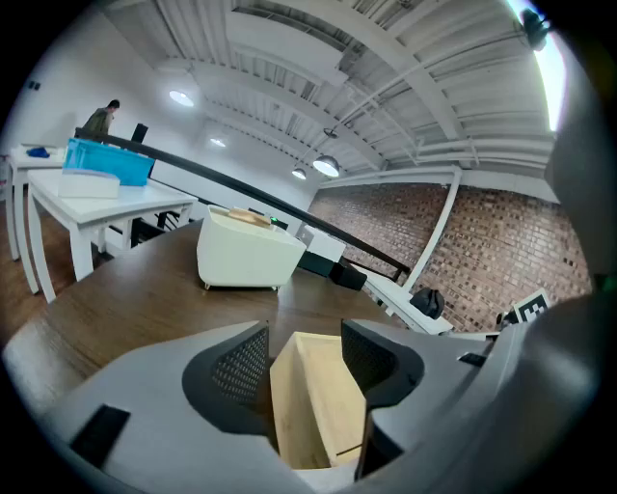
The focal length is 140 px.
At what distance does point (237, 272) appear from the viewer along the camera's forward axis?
24.8cm

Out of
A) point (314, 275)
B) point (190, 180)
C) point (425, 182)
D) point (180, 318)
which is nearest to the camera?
point (180, 318)

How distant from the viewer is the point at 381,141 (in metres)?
2.43

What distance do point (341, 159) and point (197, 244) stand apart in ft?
15.93

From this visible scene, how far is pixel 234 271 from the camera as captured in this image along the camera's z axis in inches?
9.58

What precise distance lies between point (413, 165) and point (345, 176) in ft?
8.94

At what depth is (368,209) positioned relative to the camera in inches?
123.20

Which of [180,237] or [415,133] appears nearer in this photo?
[180,237]

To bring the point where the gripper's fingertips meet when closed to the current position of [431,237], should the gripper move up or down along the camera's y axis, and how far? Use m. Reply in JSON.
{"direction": "up", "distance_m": 0.160}

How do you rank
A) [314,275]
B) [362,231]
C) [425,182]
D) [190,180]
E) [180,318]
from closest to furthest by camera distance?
1. [180,318]
2. [314,275]
3. [425,182]
4. [362,231]
5. [190,180]

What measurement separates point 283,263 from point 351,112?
8.361 feet

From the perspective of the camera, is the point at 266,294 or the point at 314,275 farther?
the point at 314,275

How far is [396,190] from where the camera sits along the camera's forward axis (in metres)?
2.55

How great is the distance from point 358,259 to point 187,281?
2952 millimetres

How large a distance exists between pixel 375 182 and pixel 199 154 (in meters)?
6.60

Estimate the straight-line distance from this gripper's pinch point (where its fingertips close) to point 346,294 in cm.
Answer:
47.1

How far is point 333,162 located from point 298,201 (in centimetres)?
423.1

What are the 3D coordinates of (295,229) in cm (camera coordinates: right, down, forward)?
(-53.9, -75.5, 657.9)

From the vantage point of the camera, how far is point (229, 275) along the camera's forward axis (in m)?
0.24

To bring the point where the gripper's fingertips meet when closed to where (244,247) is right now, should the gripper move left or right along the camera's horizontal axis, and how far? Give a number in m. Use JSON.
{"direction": "left", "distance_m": 0.116}

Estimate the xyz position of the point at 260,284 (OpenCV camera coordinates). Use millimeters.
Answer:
(-98, 81, 294)

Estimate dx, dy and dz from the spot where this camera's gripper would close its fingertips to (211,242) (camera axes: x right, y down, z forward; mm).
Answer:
(-157, -58, 94)

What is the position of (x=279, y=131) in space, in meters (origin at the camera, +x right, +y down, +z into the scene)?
(-0.891, -3.612, 3.878)

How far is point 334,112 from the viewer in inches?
87.95

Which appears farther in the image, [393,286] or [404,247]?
[404,247]

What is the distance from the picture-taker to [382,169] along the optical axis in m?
3.02

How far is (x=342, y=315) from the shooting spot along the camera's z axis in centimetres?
38.5
